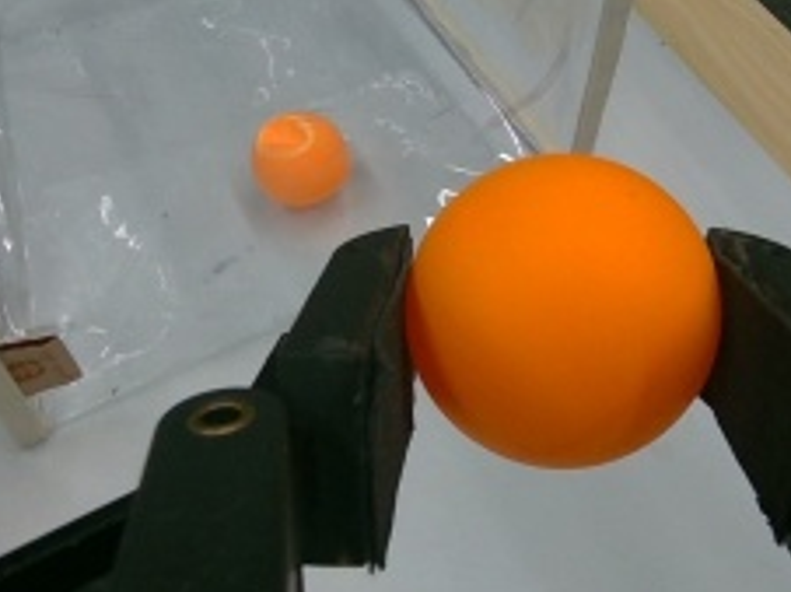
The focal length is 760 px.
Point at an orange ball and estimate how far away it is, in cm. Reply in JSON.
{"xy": [299, 159], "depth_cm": 30.5}
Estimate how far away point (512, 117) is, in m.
0.37
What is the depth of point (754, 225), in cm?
35.6
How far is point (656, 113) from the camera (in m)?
0.39
